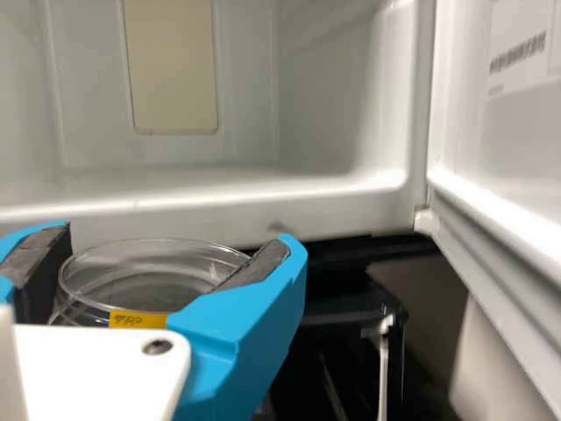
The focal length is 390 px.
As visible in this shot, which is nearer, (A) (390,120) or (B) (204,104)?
(A) (390,120)

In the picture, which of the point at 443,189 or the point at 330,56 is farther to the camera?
the point at 330,56

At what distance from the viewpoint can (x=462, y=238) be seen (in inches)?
7.43

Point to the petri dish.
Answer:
(148,303)

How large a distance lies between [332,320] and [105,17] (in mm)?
416

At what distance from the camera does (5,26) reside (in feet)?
0.971

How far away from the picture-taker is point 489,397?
0.961 ft

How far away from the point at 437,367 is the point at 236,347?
35.2 centimetres

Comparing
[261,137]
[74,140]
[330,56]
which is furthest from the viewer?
[261,137]

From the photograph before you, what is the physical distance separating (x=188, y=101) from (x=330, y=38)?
197 mm

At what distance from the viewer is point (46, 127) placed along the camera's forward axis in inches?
16.42

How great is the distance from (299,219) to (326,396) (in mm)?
253

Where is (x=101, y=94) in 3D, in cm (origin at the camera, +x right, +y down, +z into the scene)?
(-20.5, -13.3, 45.6)

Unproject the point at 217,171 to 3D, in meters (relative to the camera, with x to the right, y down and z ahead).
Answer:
(-0.072, -0.044, 0.455)

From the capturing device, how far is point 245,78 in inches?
19.78

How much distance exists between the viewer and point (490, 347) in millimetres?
288

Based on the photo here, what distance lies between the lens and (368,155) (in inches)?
12.95

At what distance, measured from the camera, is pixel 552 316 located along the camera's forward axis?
0.097m
